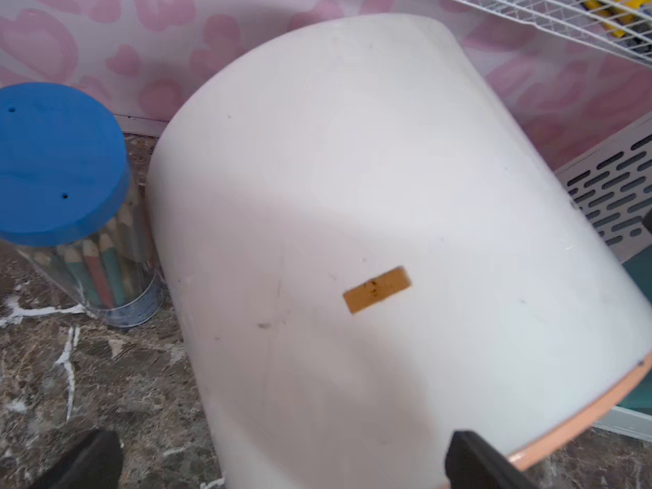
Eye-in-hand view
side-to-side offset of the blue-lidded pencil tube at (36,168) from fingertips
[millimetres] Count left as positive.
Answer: 103
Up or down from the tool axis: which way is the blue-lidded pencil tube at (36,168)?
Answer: up
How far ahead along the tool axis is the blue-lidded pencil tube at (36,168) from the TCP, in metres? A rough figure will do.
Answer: 0.08
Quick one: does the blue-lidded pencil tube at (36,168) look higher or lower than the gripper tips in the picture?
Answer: higher
